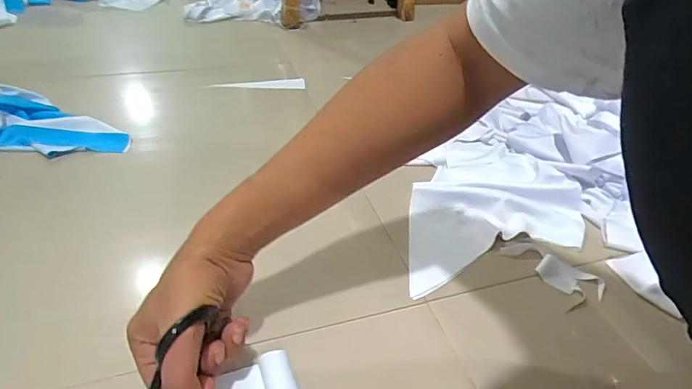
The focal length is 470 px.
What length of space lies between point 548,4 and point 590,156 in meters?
0.424

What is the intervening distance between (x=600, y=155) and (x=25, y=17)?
1.081m

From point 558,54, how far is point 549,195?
1.192 feet

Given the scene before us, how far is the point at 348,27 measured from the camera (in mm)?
1075

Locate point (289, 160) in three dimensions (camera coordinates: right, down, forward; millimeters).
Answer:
(-43, -26, 365)

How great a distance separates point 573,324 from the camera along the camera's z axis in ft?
1.588

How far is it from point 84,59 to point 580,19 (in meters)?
0.967

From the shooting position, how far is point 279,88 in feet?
2.712

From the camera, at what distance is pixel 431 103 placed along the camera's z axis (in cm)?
36.0

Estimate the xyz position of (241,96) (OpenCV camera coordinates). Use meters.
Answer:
(-0.181, -0.170, 0.816)

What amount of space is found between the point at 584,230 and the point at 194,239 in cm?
47.2

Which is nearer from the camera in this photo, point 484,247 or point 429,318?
point 429,318

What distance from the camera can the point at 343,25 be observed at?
3.542 feet

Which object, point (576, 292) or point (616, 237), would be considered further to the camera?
point (616, 237)

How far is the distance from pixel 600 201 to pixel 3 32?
1076 millimetres

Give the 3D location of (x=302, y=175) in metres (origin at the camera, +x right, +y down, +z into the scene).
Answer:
(-0.034, -0.014, 0.366)

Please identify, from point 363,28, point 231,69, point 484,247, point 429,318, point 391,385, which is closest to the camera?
point 391,385

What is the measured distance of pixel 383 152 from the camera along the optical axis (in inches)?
14.89

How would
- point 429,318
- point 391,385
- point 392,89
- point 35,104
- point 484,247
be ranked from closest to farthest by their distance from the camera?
point 392,89 → point 391,385 → point 429,318 → point 484,247 → point 35,104

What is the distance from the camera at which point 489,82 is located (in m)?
0.360

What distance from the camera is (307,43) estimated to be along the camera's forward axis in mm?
992

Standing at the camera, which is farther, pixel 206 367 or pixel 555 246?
pixel 555 246

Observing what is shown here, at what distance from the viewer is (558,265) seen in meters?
0.535
